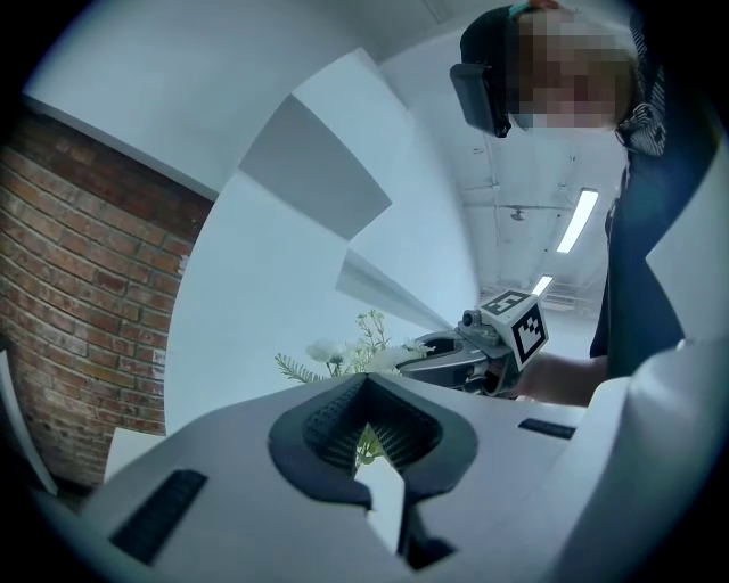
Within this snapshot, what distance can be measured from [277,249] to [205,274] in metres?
0.175

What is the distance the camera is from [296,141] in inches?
11.14

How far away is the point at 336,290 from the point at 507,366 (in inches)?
25.72

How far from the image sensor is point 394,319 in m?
1.124

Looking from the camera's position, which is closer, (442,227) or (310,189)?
(310,189)

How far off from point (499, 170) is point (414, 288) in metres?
1.675

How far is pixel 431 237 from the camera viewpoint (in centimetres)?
110.8

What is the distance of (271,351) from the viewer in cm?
41.5

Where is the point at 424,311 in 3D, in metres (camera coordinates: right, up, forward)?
(0.510, -0.160, 1.382)

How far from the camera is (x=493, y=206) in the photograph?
165.3 centimetres

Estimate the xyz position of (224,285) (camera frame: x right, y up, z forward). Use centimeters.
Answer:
(-30.5, 1.6, 32.3)

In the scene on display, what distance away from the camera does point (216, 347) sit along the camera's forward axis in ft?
1.046

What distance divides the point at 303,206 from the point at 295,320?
1.004 feet

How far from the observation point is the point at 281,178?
1.104 feet

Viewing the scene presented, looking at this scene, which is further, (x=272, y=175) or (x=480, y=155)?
(x=480, y=155)

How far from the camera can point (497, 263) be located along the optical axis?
2727 mm

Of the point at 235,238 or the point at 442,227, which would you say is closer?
the point at 235,238
